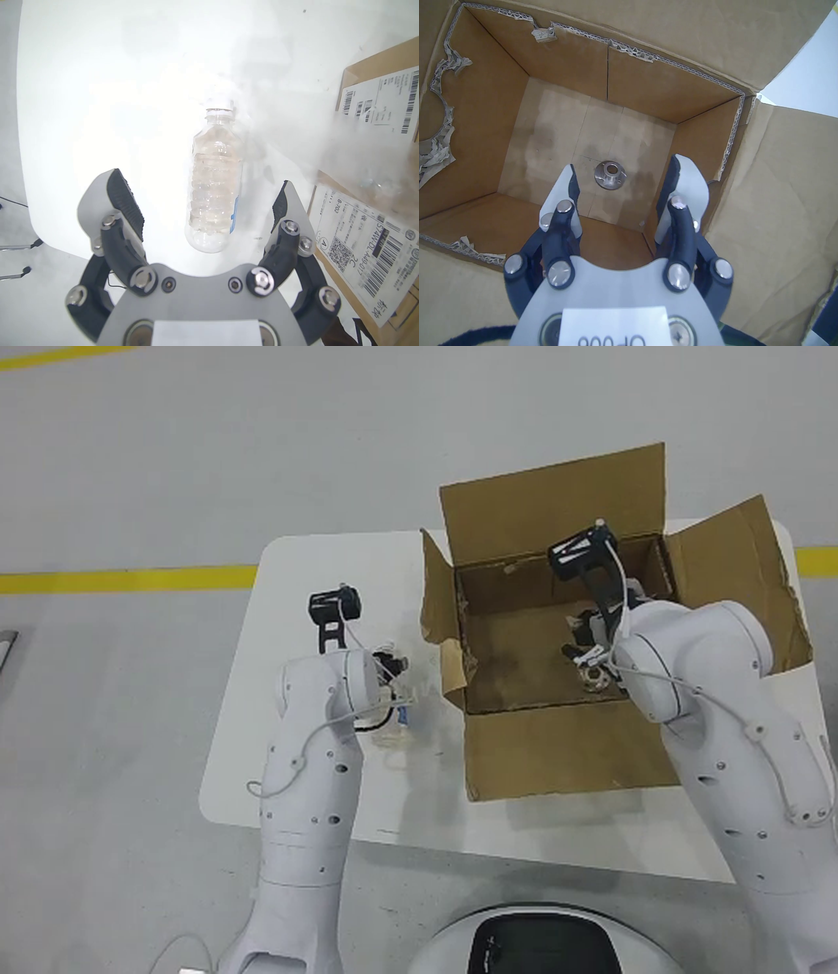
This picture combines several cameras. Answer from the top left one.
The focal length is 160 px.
How far is the spot at x=340, y=140 from where the picture was taken? Roughly is fine.
=> Close to 0.18 meters.
What distance is there between the spot at x=199, y=116 and the spot at x=289, y=53? Roughly is fine.
=> I'd say 0.13 meters.
How much distance separates the camera from the spot at x=199, y=116? Roughly is fine.
=> It's 0.21 meters away.
Is the spot at x=71, y=278 more in the foreground than the spot at x=162, y=75? Return a boolean.
=> false
Work out how far the spot at x=289, y=53 is from the camera's viewpoint. Roughly is fine.
=> Maybe 0.18 meters.
What is the true 3D distance from the spot at x=162, y=75 to the spot at x=256, y=104? Roughly is fine.
=> That's roughly 0.13 meters.
How far into the scene is the spot at x=135, y=64, counting from the camera? Roughly is fine.
=> 0.20 meters.
Give me the range from the camera to the spot at x=256, y=104. Roughly is fine.
=> Roughly 0.20 meters.
